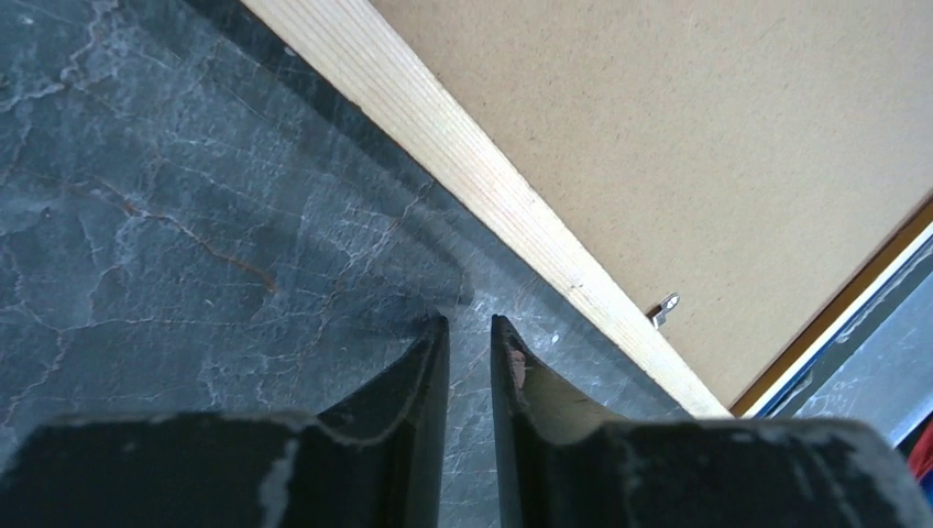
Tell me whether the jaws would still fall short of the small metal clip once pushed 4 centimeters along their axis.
No
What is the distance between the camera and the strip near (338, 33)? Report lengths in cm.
8
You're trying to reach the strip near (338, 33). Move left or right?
left
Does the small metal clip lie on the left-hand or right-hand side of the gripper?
right
